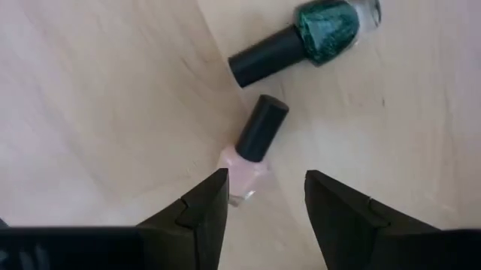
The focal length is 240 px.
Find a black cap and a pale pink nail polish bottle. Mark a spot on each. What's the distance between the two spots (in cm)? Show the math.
Black cap: pixel (278, 52), depth: about 10.5 cm
Pale pink nail polish bottle: pixel (271, 117), depth: about 11.1 cm
Offset in the image plane: about 2.8 cm
Depth offset = 11.1 - 10.5 = 0.6 cm
Total distance = sqrt(offset in the image plane^2 + depth offset^2) = sqrt(2.8^2 + 0.6^2) = 2.9 cm
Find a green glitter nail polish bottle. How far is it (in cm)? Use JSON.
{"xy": [331, 21], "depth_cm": 9.8}
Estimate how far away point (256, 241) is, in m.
0.163
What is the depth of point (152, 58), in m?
0.119
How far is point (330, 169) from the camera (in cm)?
13.8
